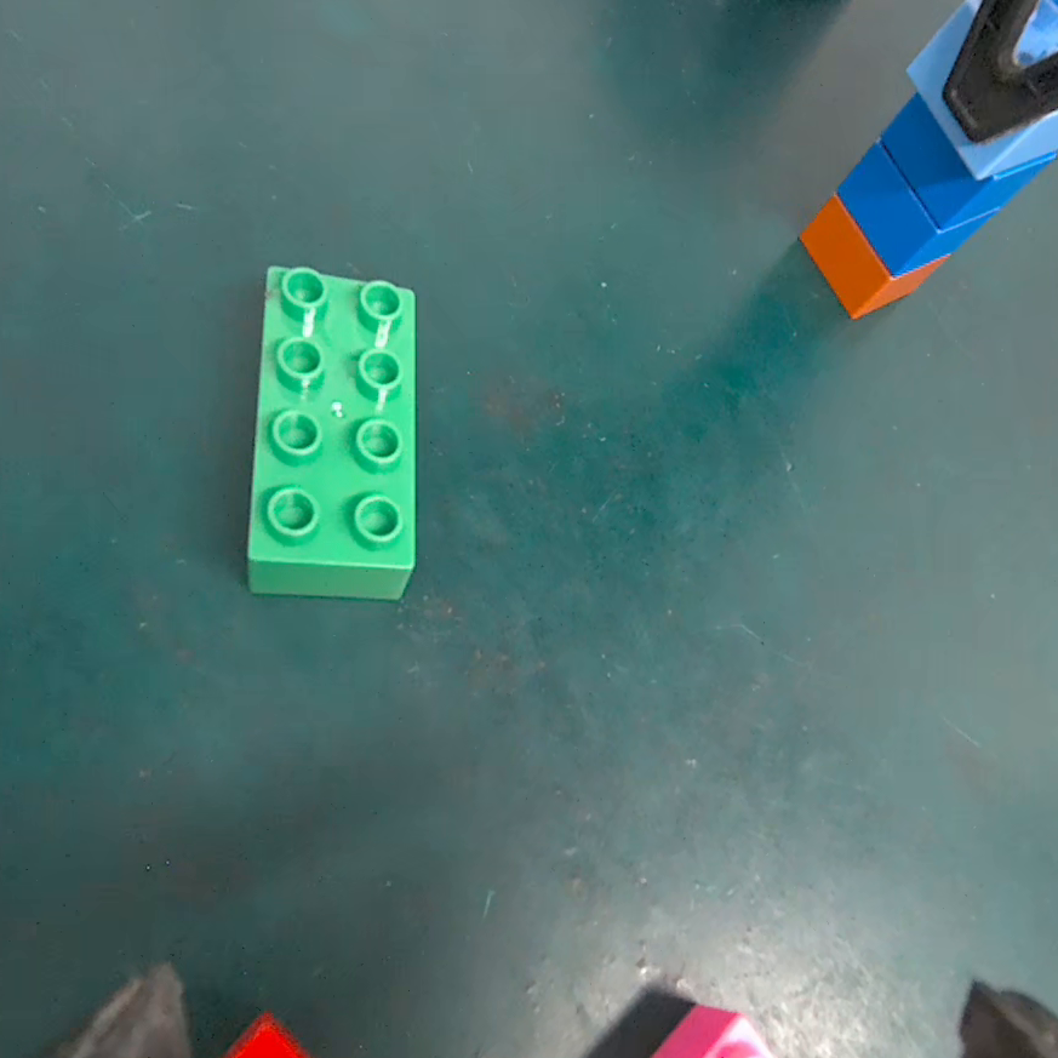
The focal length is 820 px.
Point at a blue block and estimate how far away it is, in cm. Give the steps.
Location: (951, 194)
Edge pixels: (882, 142), (1010, 197)
Size in pixels = sqrt((1010 - 882)^2 + (197 - 142)^2) = 139 px
Real size ≈ 3.6 cm
Distance from the camera = focal length * real size / size in pixels = 820 * 3.6 / 139 = 21.2 cm
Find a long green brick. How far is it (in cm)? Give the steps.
Location: (330, 527)
Edge pixels: (329, 597), (342, 279)
Size in pixels = sqrt((342 - 329)^2 + (597 - 279)^2) = 318 px
Real size ≈ 6.6 cm
Distance from the camera = focal length * real size / size in pixels = 820 * 6.6 / 318 = 17.0 cm
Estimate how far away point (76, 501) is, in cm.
16.2
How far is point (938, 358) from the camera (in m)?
0.259
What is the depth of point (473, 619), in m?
0.180
